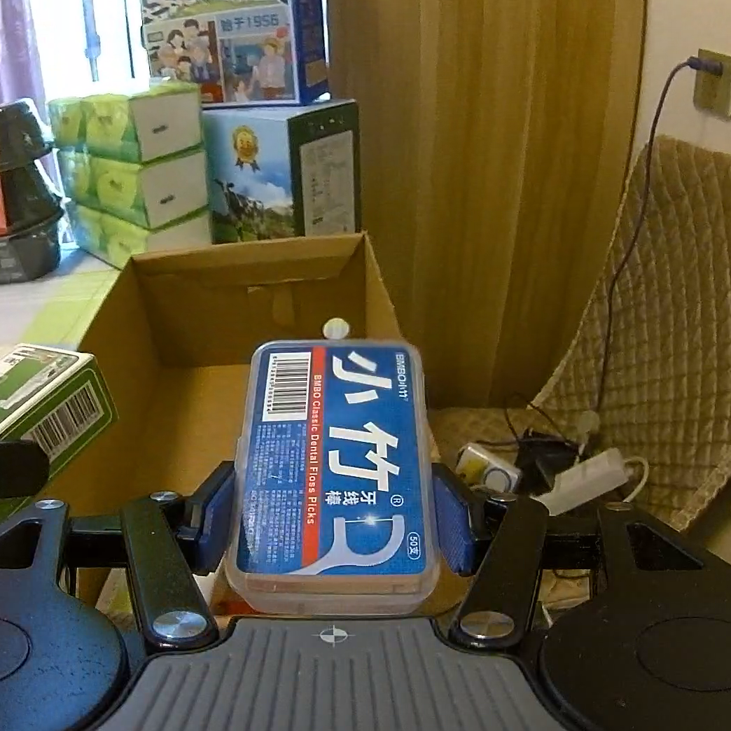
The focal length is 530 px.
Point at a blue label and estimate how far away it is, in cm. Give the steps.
Position in the image: (332, 468)
Edges: (246, 458), (419, 462)
Span in pixels = √((419 - 246)² + (462 - 458)²) = 173 px
Real span ≈ 4.3 cm
Distance from the camera = focal length × real span / span in pixels = 530 × 4.3 / 173 = 13.2 cm
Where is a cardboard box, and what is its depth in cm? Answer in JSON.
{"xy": [285, 171], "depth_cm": 56.6}
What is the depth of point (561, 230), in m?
0.814
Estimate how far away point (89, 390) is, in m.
0.182
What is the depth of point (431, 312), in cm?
89.0
